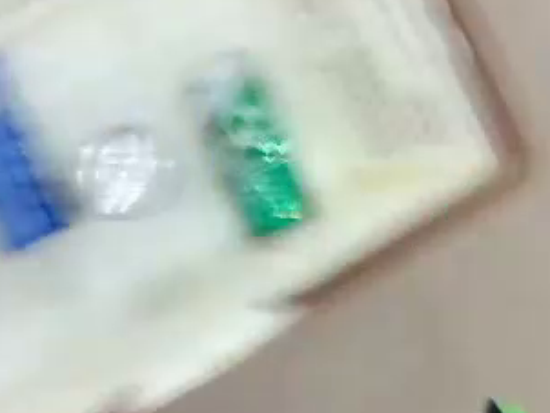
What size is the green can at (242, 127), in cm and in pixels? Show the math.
Actual size ≈ 12.9 cm
Edges: (217, 58), (280, 231)
Apparent size = √((280 − 217)² + (231 − 58)²) = 184 px
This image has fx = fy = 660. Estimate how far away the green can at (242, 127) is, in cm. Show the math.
Depth = focal length × actual size / apparent size = 660 × 12.9 / 184 = 46.3 cm
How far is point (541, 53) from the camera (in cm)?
56.6
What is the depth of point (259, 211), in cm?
45.8
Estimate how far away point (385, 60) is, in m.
0.38
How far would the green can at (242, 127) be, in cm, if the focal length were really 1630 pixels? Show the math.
Depth = focal length × actual size / apparent size = 1630 × 12.9 / 184 = 114.3 cm
